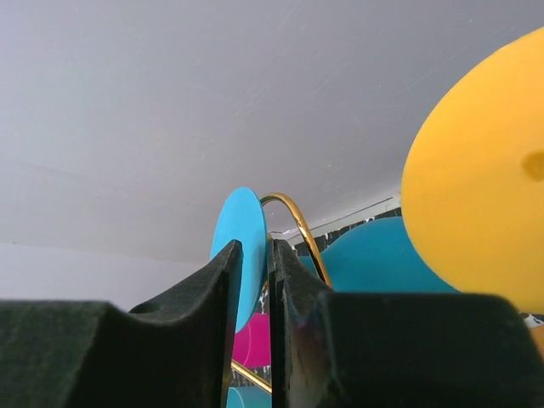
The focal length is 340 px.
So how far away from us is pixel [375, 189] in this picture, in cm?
Around 52.7cm.
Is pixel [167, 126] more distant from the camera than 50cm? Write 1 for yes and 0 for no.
0
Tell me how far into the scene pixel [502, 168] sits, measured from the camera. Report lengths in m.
Close to 0.087m.
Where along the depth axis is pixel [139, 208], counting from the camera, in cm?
About 62.1cm from the camera.
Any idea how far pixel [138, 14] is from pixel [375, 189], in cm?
They're about 39.7cm apart.
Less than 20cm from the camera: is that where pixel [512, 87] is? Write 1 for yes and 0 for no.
1
